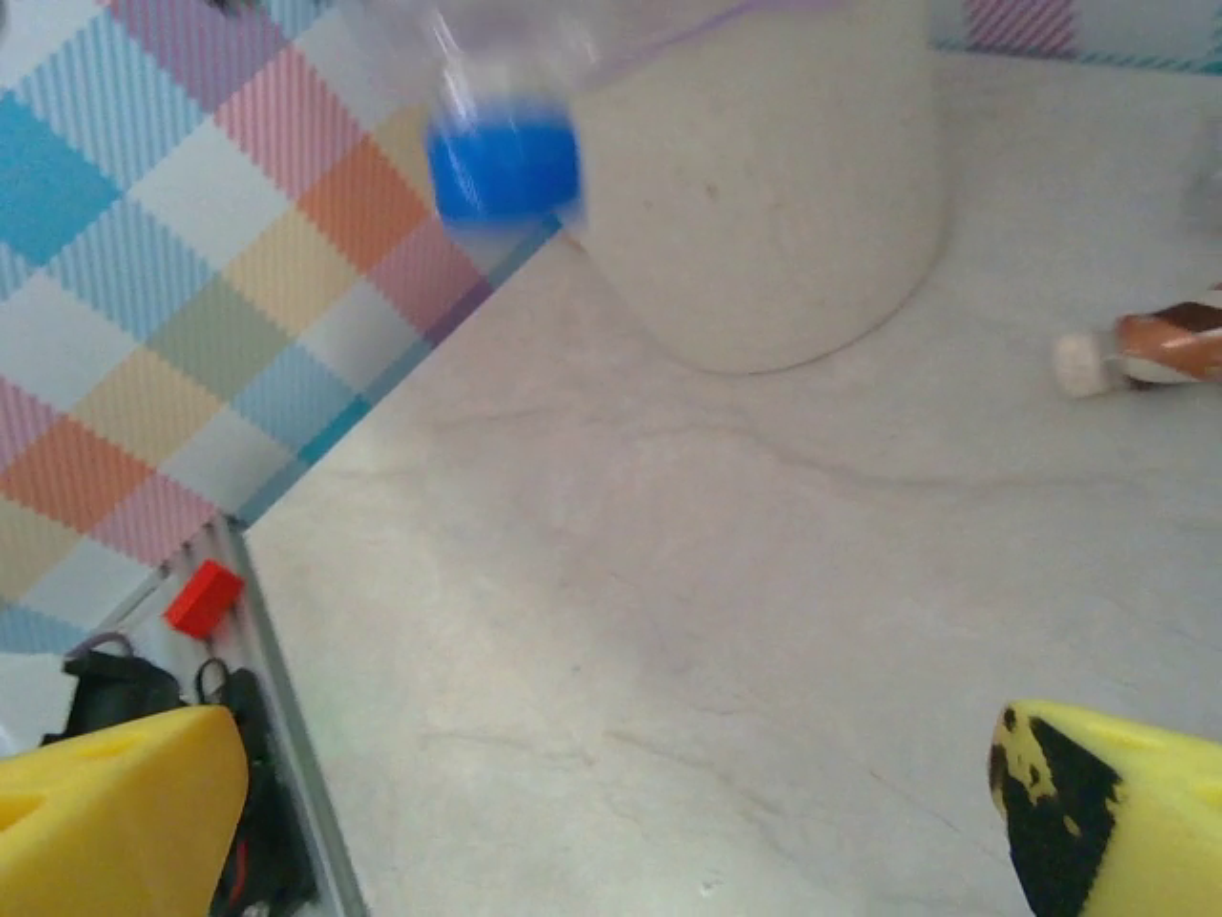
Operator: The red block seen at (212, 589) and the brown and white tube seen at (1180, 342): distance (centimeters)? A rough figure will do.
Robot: 68 centimeters
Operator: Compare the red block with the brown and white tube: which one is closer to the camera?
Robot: the brown and white tube
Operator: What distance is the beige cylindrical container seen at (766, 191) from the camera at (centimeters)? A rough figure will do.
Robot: 37 centimeters
